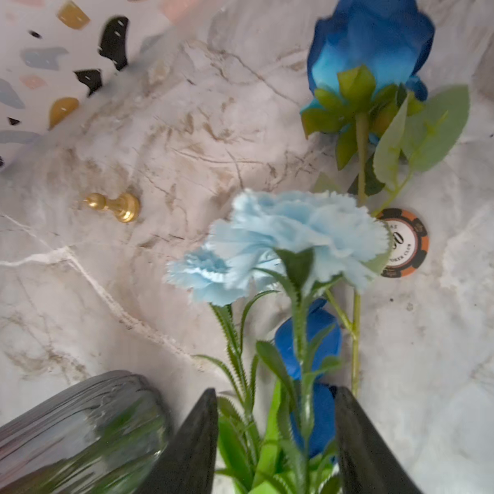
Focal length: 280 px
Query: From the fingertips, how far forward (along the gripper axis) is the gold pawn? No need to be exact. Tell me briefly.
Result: 16 centimetres or so.
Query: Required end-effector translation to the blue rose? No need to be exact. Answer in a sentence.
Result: Travel 4 centimetres right, 11 centimetres up and 9 centimetres forward.
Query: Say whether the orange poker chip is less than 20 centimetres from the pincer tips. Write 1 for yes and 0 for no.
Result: 1
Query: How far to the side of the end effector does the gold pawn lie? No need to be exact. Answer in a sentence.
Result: That's 14 centimetres left.
